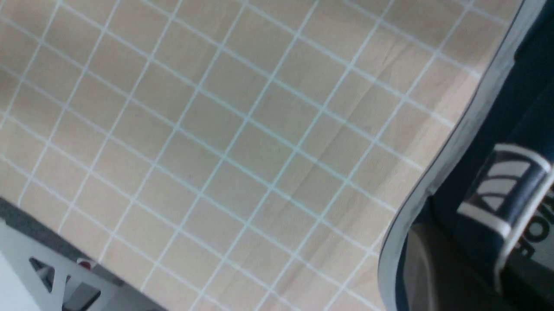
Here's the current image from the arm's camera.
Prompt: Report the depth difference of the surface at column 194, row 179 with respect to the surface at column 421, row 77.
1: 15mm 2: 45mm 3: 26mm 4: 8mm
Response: 2

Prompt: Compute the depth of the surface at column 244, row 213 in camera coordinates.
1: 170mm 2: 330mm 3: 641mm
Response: 2

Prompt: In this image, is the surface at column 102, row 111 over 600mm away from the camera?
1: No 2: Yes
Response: 1

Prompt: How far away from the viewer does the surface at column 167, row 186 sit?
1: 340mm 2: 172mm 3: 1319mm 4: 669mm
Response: 1

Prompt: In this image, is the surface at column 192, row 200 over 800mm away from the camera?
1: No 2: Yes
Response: 1

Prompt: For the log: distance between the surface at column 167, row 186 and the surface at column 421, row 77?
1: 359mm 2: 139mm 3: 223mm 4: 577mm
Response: 3

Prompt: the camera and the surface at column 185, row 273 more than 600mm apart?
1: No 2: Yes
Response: 1

